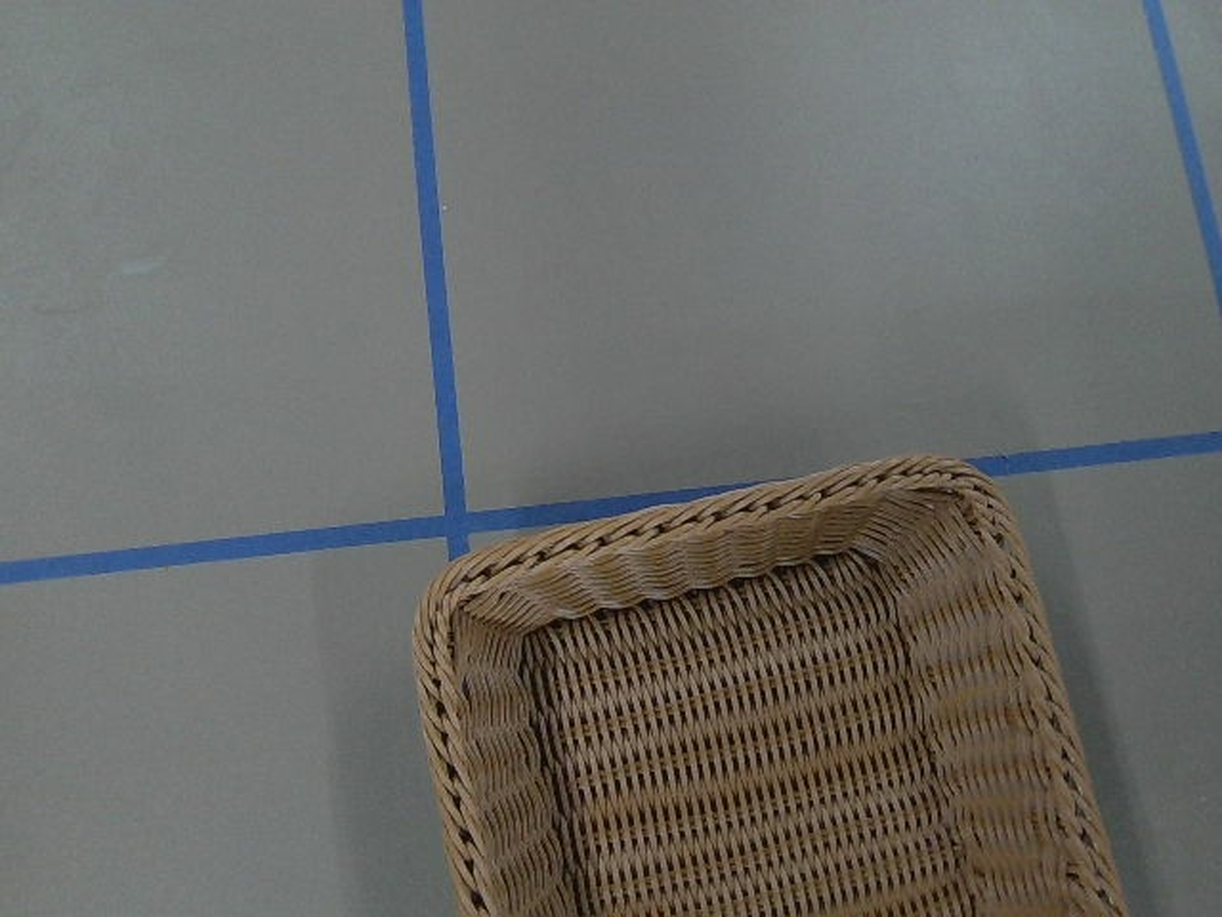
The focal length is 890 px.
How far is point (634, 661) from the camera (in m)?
0.400
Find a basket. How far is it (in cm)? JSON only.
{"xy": [774, 698], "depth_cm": 39.7}
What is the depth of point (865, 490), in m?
0.358
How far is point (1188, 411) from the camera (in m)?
0.450
